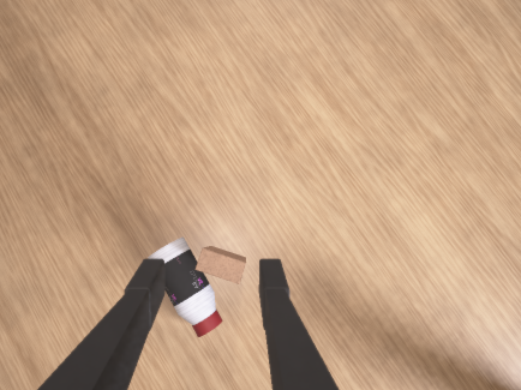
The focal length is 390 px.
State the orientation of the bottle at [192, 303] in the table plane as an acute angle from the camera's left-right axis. ~59°
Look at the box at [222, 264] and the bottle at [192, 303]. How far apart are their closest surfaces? ~5 millimeters
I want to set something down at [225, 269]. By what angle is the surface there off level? ~0°
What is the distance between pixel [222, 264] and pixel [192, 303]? ~75 millimeters
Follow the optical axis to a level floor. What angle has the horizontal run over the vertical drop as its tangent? ~6°
